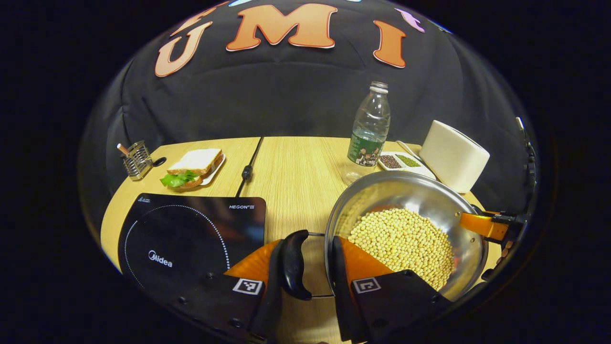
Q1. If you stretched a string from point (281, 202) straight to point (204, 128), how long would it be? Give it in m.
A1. roughly 0.478 m

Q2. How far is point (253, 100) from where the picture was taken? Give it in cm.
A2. That's 42.2 cm.

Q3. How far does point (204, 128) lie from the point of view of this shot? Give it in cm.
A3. Roughly 46.5 cm from the viewpoint.

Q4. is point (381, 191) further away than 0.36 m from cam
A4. no

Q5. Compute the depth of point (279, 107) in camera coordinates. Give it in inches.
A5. 17.8 in from the camera.

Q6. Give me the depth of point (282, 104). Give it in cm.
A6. Around 44.6 cm.

